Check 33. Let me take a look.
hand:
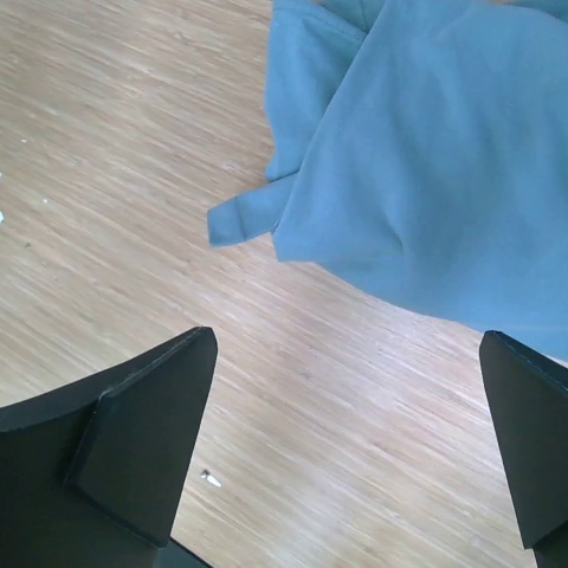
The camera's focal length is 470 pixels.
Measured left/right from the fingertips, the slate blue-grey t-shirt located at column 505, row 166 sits 3.6 inches right.
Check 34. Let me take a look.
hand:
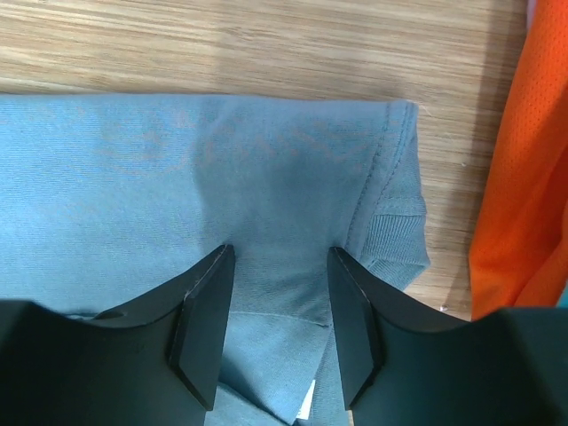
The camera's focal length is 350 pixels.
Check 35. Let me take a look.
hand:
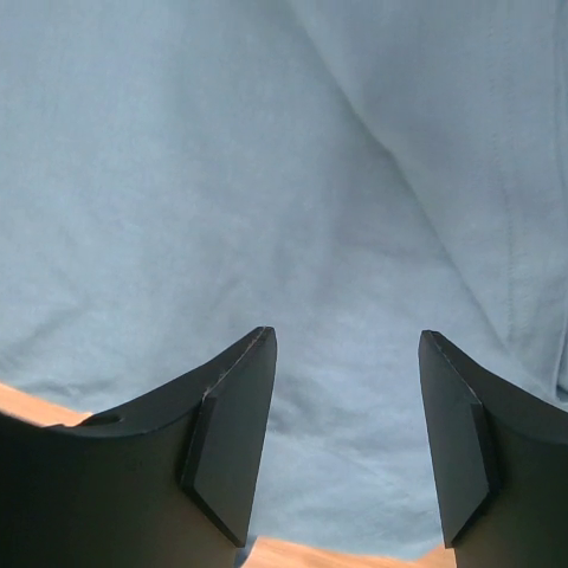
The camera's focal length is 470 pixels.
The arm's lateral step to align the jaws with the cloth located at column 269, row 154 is 1.4 inches left.
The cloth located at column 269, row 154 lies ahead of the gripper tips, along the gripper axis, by 3.9 inches.
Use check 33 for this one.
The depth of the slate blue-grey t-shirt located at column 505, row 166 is 10.8 inches.
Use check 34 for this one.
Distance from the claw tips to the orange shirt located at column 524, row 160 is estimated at 3.9 inches.
